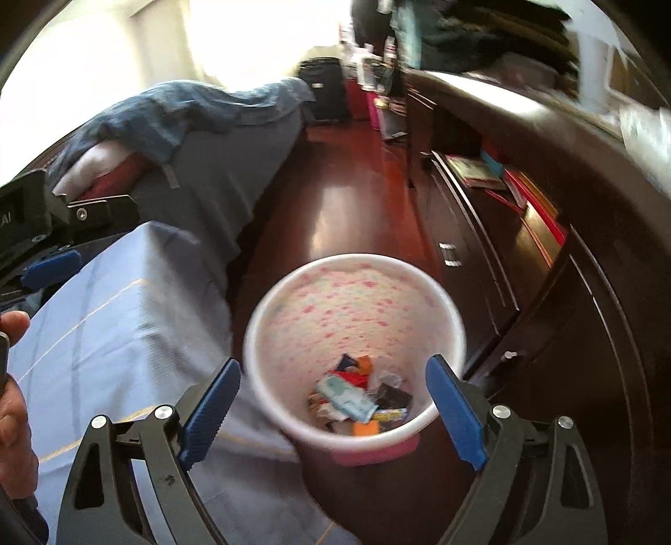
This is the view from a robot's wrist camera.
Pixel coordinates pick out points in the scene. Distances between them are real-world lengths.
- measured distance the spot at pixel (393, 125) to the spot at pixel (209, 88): 1444 millimeters
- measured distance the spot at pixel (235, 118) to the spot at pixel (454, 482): 1239 millimeters
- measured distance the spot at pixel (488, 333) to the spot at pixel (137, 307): 513 millimeters
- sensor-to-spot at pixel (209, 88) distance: 554 millimeters
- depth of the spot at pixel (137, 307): 198 millimeters
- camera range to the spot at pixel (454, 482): 418 millimeters
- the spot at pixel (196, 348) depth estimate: 279 millimeters
